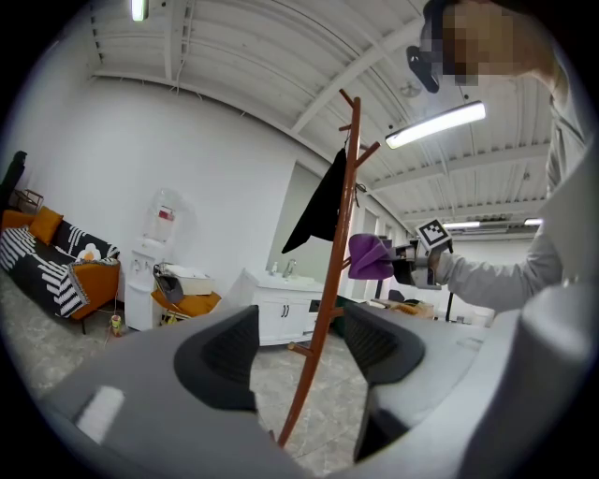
Please report the distance between the lens and point (191, 266). Give it in m.
Estimated at 1.20 m.
Any pole in view?
yes
distance camera point (225, 232)
Give it in m.
Roughly 1.40 m from the viewpoint.
